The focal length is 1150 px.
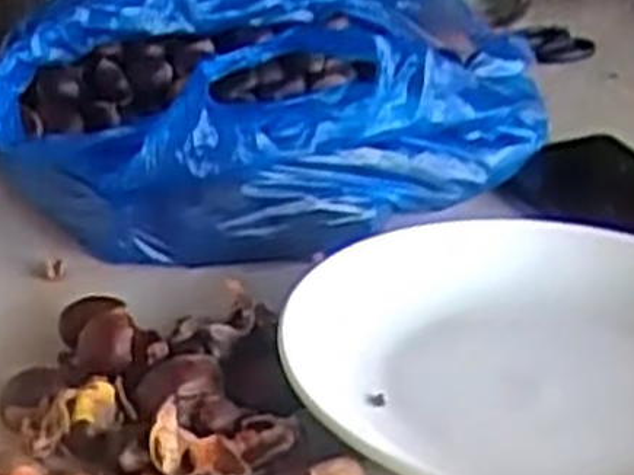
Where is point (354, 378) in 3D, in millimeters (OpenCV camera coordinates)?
(15, 55, 453)

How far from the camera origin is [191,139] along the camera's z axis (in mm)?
532

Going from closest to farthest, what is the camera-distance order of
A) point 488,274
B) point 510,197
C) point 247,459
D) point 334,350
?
point 247,459 → point 334,350 → point 488,274 → point 510,197

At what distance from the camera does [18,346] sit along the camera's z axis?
0.469 metres

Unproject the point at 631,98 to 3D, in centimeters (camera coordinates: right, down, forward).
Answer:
(22.0, -9.7, 83.2)

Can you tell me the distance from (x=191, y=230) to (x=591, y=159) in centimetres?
27.5

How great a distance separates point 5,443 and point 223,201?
0.552ft

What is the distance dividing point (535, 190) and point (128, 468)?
371 millimetres

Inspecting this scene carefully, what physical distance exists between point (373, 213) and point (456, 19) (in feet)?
0.883

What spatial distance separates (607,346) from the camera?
1.551 ft

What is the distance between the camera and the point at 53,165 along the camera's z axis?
578 mm

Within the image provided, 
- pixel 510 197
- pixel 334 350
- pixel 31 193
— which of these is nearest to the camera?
pixel 334 350

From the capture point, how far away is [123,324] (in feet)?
1.474

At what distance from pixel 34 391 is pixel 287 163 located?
0.185m

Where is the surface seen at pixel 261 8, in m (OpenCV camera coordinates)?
(-0.035, -0.143, 0.723)

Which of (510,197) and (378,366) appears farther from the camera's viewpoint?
(510,197)

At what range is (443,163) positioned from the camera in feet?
1.983

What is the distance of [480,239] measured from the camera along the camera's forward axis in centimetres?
53.5

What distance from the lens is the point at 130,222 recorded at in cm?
55.1

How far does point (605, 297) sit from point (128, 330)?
20.1 centimetres

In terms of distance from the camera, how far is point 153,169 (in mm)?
537

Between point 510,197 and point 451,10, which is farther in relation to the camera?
point 451,10

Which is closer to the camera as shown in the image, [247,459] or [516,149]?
[247,459]
